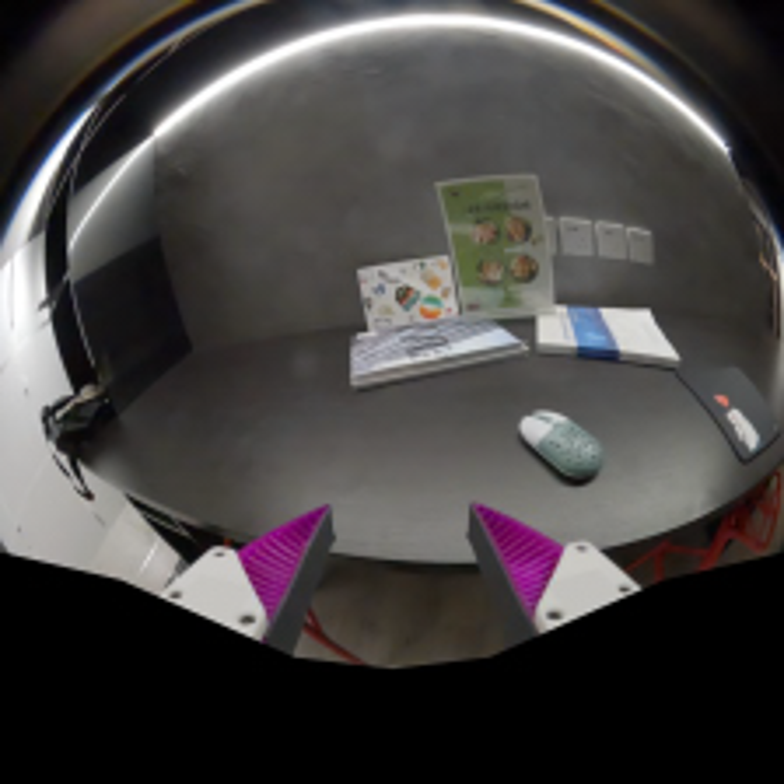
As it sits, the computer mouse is 1.8 inches tall.
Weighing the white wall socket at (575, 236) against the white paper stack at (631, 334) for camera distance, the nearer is the white paper stack.
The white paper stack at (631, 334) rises 2.1 inches from the work surface.
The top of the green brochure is 12.9 inches above the work surface.
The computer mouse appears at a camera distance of 10.8 inches.
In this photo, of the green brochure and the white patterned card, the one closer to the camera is the green brochure.
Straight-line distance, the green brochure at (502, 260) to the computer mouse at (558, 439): 17.5 inches.
